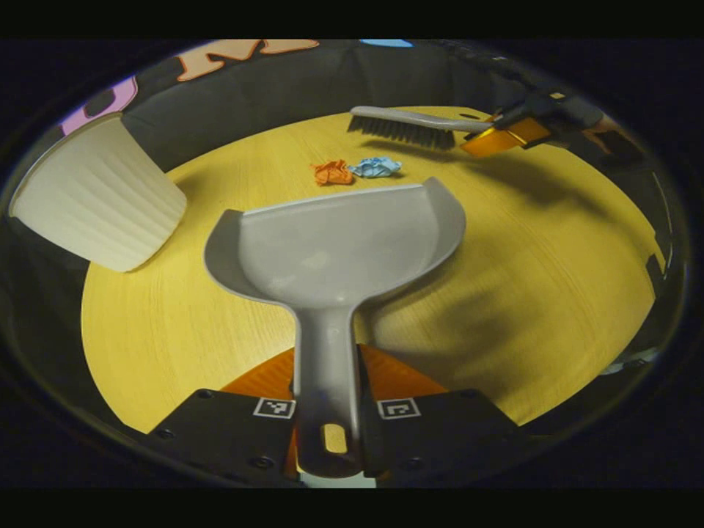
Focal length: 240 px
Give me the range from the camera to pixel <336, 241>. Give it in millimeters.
204 mm
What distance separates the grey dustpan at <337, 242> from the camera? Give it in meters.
0.203 m
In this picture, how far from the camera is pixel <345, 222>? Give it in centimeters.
21.4 cm
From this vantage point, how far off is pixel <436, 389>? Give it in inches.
3.4 in
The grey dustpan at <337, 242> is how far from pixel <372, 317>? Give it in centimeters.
7.9 cm
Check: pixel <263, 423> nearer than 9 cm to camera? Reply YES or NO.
YES
